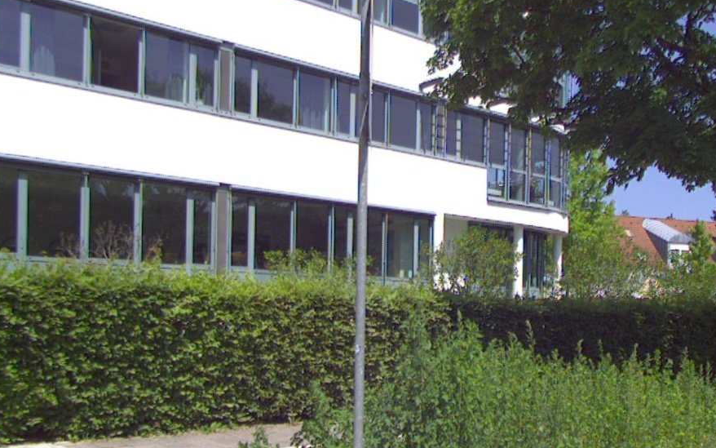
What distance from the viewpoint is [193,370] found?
9.14 meters

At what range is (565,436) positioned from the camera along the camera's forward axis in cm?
633

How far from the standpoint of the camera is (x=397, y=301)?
435 inches

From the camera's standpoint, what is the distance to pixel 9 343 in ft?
25.9

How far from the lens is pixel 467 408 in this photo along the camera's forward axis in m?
5.37

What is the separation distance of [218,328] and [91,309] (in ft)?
4.90

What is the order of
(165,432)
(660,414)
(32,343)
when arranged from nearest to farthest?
(660,414)
(32,343)
(165,432)

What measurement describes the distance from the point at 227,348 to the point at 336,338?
1.55m

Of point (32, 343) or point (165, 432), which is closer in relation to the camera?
point (32, 343)

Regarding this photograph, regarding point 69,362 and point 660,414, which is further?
point 69,362

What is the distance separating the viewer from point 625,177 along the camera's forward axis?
10.1m

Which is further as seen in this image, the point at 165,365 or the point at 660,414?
the point at 165,365

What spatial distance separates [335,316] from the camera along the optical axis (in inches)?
409

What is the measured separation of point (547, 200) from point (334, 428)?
20.9 m

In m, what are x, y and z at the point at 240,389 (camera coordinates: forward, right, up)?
(9.48, -1.39, -1.89)

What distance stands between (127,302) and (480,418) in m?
4.48

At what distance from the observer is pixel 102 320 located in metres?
8.37

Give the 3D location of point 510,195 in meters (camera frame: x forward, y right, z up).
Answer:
(24.79, 4.62, 0.80)

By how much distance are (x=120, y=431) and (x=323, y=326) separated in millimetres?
2829

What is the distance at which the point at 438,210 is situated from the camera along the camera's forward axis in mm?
22837

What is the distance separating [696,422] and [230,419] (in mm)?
5102

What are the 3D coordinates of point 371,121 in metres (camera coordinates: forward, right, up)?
(4.88, 0.08, 0.57)

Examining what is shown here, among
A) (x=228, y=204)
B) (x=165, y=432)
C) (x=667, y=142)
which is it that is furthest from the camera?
(x=228, y=204)
